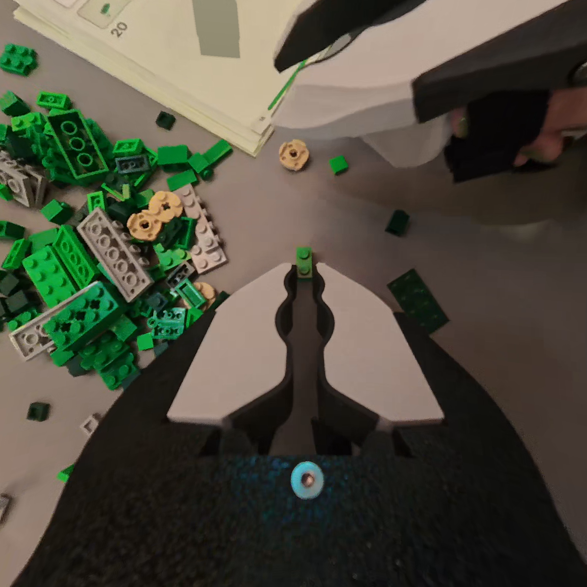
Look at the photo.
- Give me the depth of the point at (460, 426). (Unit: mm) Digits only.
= 61
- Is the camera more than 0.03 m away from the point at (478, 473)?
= Yes
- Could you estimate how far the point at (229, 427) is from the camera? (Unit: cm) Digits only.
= 6.4
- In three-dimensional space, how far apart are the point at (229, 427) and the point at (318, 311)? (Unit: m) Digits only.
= 0.051
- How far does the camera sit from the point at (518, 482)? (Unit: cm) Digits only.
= 5.3
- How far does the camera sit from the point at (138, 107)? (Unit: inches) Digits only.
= 6.4
